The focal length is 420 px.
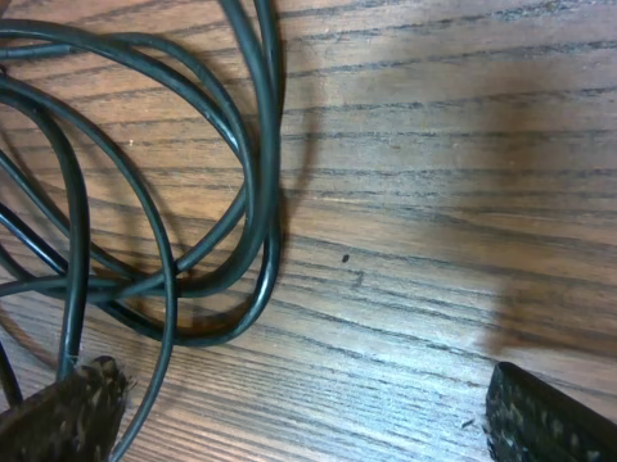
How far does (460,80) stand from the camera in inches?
3.59

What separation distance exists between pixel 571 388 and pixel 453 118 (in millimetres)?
73

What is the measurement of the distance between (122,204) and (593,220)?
0.427 ft

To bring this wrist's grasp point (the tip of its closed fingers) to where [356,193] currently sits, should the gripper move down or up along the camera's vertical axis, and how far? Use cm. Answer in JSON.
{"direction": "up", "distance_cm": 4.4}

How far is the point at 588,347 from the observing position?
0.321 ft

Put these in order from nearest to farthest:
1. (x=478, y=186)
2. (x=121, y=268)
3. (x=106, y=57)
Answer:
(x=478, y=186)
(x=106, y=57)
(x=121, y=268)

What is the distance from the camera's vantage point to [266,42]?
10.2 cm

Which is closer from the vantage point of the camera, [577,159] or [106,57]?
[577,159]

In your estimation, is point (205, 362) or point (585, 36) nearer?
point (585, 36)

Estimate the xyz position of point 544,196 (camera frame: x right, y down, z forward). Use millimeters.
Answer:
(53, -8, 92)

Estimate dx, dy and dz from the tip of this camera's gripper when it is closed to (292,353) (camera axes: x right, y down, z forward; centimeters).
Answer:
(-0.6, 0.3, 3.3)

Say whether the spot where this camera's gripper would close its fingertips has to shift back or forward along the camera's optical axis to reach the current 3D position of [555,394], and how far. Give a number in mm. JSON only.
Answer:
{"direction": "back", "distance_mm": 19}

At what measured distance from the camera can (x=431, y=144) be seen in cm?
9.7

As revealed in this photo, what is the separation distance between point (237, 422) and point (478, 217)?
107 mm

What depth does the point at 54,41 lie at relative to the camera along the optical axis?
0.121 meters

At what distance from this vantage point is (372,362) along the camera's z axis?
0.120 m

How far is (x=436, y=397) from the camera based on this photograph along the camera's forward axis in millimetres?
116

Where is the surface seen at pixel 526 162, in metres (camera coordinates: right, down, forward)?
(0.048, -0.015, 0.091)

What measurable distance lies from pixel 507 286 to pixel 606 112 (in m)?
0.043

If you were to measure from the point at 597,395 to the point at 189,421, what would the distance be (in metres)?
0.129

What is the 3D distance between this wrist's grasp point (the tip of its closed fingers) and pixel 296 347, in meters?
0.033

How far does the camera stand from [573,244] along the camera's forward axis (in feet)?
0.304

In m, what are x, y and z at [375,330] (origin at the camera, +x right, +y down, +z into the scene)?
(0.019, 0.028, 0.116)

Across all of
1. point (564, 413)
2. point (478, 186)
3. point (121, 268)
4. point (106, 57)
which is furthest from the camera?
point (121, 268)

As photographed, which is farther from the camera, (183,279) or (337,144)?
(183,279)

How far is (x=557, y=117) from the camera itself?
3.42 inches
